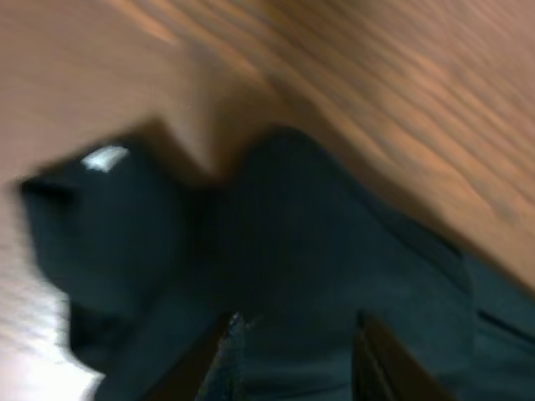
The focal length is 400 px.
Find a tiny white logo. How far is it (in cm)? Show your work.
Location: (101, 159)
Endpoints: (89, 169), (123, 147)
Size in pixels = √((123 - 89)² + (169 - 147)²) = 40 px
Real size ≈ 2.0 cm
Distance from the camera = focal length × real size / size in pixels = 400 × 2.0 / 40 = 20.0 cm
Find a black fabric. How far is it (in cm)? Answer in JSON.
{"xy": [282, 248], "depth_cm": 22.9}
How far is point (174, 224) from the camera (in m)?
0.215
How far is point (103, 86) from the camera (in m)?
0.204
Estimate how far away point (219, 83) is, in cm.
21.8
